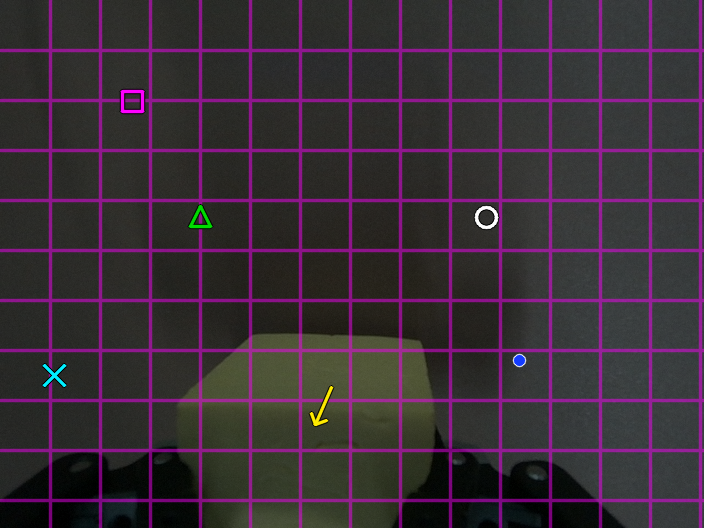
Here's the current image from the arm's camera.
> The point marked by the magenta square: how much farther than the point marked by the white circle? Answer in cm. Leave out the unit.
3.1
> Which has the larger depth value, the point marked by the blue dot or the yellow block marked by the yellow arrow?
point marked by the blue dot
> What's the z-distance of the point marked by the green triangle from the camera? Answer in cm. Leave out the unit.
17.4
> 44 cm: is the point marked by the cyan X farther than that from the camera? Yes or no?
No.
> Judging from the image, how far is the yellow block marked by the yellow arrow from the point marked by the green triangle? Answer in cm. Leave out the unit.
11.0
